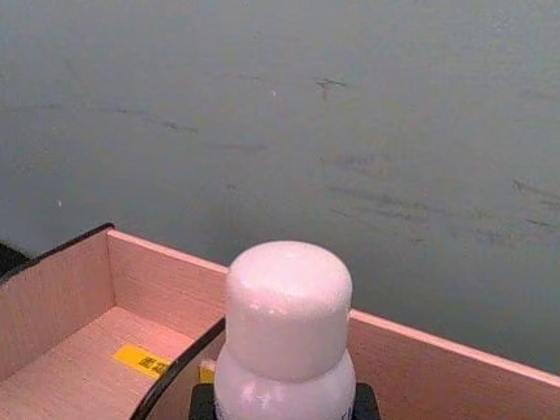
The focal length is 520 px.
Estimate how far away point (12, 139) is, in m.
0.490
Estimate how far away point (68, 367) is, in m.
0.279
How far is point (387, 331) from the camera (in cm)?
22.7
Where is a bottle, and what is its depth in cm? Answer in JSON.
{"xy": [283, 370], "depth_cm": 12.7}
